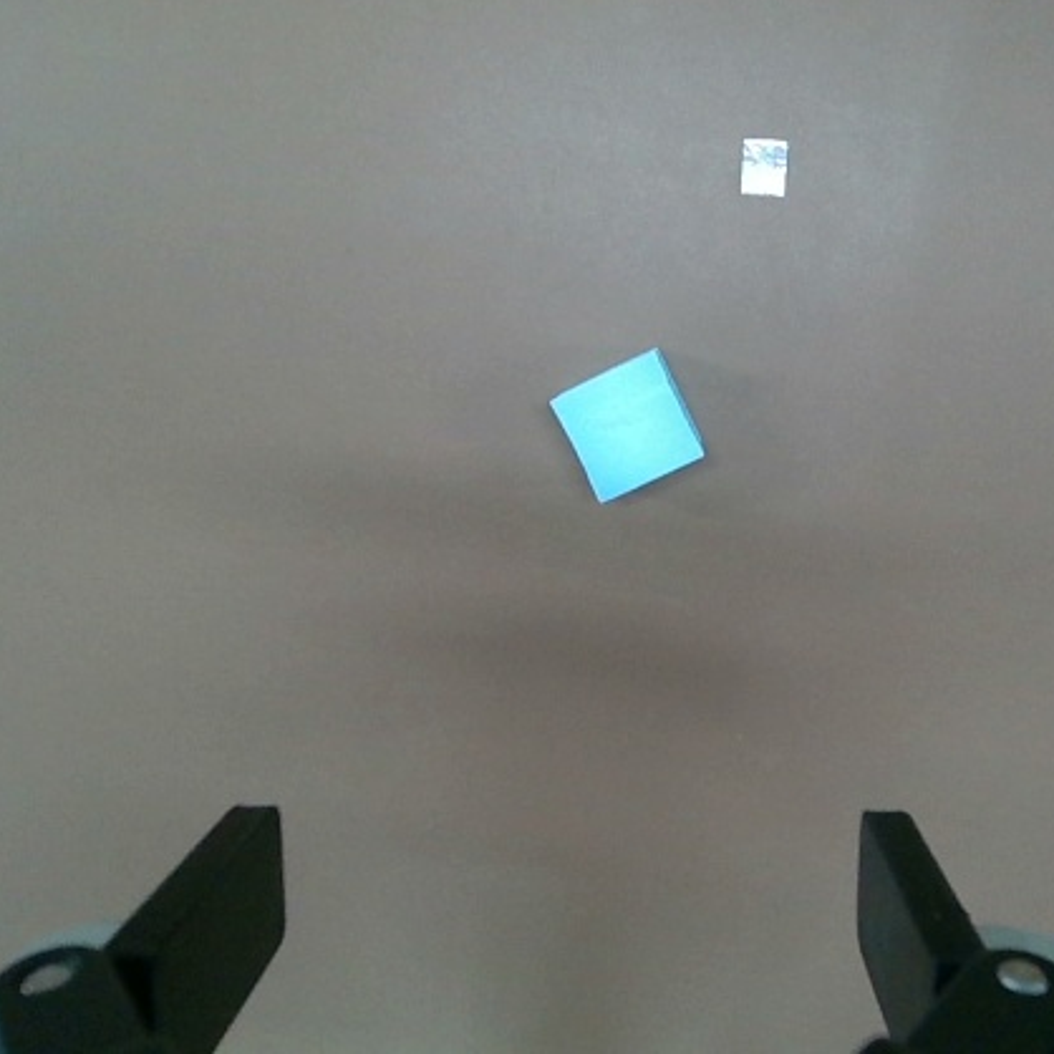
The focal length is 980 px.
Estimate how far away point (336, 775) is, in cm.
60.2
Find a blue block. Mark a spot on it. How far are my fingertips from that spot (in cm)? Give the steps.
Where the fingertips would meet: at (574, 829), depth: about 16.4 cm
Blue block: at (631, 429), depth: about 50.9 cm
Forward = object depth - fingertip depth = 50.9 - 16.4 = 34.5 cm
Right of the fingertips: about 0.8 cm
Down from the fingertips: about -7.8 cm
Total distance = sqrt(forward^2 + right^2 + down^2) = sqrt(34.5^2 + 0.8^2 + (-7.8)^2) = 35.4 cm
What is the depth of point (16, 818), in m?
0.612
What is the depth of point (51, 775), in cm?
60.6
